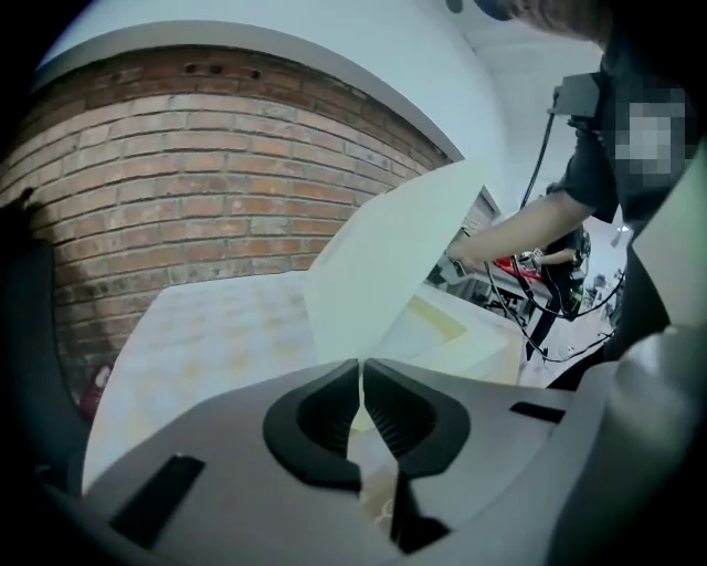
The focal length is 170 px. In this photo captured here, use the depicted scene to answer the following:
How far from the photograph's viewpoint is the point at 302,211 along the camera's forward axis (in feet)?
1.627

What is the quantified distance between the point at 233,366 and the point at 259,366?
37 mm

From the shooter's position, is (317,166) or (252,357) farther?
(317,166)

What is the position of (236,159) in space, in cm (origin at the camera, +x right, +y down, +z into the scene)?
(-31.5, -31.9, 33.0)

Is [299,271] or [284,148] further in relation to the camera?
[299,271]

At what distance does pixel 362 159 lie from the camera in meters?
0.556

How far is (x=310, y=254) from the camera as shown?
1.851ft

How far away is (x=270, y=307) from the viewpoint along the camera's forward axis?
34.0cm

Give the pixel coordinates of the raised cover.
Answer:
(380, 260)

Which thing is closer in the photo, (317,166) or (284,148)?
(284,148)

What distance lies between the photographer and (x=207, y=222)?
341 millimetres

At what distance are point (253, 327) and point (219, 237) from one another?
0.963 feet

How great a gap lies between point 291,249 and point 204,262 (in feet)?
0.849

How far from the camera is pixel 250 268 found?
17.83 inches

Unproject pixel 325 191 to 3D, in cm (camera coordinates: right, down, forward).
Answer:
(-10.2, -29.5, 51.8)

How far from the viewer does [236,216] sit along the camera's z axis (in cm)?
38.5

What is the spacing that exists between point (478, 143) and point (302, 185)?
1.329 metres

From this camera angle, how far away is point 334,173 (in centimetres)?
51.2
